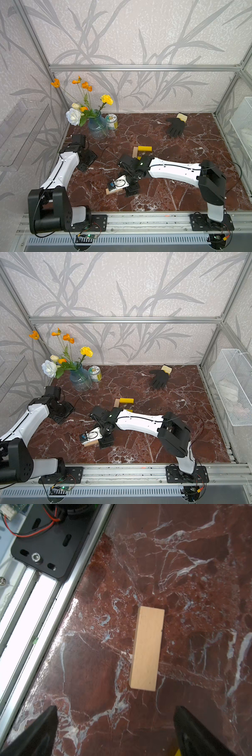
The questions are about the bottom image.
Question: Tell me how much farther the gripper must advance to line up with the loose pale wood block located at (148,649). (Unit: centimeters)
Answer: 7.6 centimeters

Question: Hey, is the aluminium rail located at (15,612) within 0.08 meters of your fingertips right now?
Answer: no

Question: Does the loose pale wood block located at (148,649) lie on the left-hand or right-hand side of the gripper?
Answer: right

